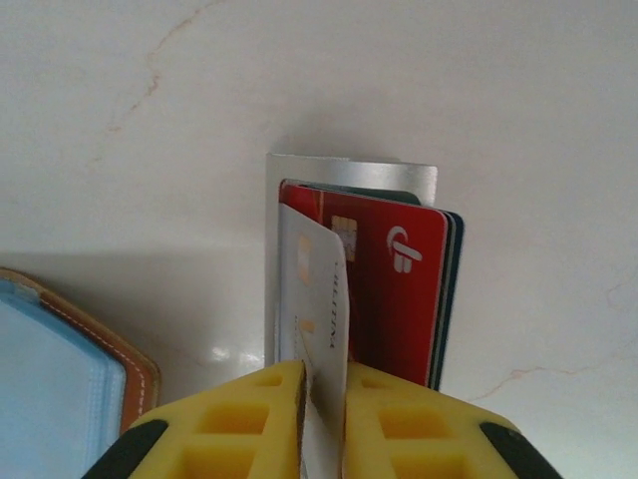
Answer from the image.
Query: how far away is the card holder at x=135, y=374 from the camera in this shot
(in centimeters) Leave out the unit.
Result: 12.1
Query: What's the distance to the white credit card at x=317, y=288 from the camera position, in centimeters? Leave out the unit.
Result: 8.2
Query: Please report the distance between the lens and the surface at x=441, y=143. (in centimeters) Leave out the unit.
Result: 12.7
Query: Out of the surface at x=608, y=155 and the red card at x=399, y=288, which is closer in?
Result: red card at x=399, y=288
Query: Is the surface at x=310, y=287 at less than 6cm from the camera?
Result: Nope.
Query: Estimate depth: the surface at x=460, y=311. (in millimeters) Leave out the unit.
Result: 141
